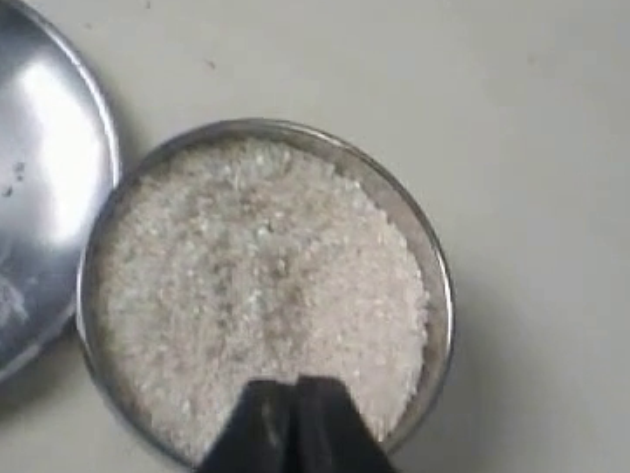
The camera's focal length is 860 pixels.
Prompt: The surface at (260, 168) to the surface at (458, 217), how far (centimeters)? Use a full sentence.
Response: A string stretched from the surface at (260, 168) to the surface at (458, 217) would measure 12.7 centimetres.

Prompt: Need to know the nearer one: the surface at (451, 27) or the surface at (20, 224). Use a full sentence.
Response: Looking at the surface at (451, 27) and the surface at (20, 224), the camera sits closer to the surface at (20, 224).

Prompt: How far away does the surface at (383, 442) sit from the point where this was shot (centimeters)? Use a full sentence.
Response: The range from the camera to the surface at (383, 442) is 30.1 centimetres.

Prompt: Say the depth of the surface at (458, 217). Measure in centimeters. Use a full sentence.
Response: Along the camera's viewing axis, the surface at (458, 217) is 41.9 centimetres out.

